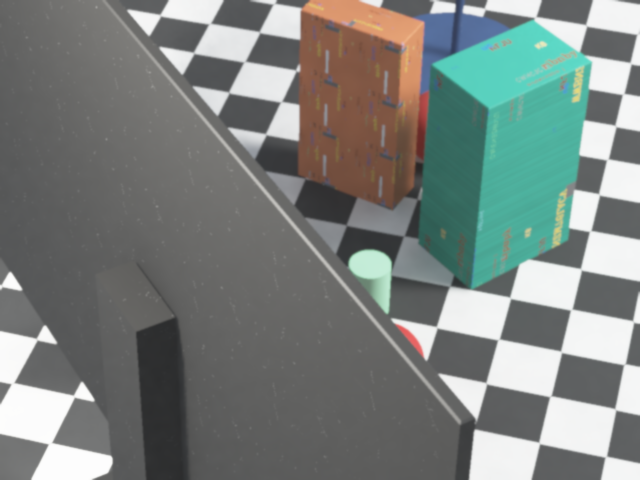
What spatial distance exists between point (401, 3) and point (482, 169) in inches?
16.90

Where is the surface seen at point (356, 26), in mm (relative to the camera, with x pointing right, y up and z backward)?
(29, 170, -1467)

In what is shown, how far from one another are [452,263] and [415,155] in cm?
15.5

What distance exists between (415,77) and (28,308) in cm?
36.2

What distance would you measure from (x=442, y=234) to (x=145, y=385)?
18.41 inches

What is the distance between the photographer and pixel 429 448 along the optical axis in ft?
2.640

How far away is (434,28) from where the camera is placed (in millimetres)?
1735

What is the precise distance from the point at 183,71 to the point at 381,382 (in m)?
0.920

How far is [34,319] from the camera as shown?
1.458 metres

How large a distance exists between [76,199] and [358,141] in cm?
41.7

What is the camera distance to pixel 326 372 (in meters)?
0.883

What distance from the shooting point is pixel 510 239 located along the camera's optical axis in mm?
1485

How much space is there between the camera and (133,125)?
102.0 cm

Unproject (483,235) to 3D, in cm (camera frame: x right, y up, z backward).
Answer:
(12.9, 0.4, -145.8)

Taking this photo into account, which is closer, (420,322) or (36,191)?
(36,191)

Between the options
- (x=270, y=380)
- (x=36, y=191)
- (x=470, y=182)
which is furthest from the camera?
(x=470, y=182)

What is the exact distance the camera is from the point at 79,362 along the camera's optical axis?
4.239 feet

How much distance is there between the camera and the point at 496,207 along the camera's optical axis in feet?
4.750

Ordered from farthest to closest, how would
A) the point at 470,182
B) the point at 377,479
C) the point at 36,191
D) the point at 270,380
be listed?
the point at 470,182 > the point at 36,191 > the point at 270,380 > the point at 377,479

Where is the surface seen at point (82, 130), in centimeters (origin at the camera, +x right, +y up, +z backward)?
(-14.2, 6.6, -110.7)

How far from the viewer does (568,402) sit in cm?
140.0

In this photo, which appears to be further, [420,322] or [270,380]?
[420,322]
